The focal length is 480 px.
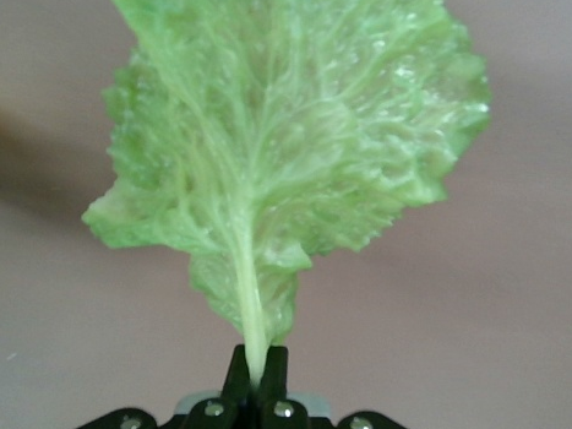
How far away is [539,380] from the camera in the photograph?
0.921 feet

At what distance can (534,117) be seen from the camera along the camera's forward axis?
212mm

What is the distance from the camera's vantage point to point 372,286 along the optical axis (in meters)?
0.257

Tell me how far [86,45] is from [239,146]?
0.120 meters

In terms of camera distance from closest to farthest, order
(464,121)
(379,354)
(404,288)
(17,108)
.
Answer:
(464,121)
(17,108)
(404,288)
(379,354)

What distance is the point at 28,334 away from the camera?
286mm

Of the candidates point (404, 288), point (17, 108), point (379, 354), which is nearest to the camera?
point (17, 108)

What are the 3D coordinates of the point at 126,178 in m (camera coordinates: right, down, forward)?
(-0.053, -0.012, 0.160)

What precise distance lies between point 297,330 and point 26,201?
161mm

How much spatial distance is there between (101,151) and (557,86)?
8.43 inches

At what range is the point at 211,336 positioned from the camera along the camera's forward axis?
10.97 inches

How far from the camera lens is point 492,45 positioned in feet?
0.655

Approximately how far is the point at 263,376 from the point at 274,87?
0.270ft

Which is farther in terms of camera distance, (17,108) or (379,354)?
(379,354)

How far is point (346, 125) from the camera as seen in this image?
13.0 cm

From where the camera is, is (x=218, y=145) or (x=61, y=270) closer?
(x=218, y=145)

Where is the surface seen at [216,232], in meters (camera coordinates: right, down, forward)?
(-0.021, 0.005, 0.145)

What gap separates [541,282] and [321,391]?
0.468 ft

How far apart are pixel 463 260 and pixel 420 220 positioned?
1.35 inches

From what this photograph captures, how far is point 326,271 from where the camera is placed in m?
0.255

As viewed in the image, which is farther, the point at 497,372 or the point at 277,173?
the point at 497,372

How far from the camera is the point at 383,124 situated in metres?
0.131

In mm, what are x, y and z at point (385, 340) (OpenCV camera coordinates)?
(57, 72, 273)
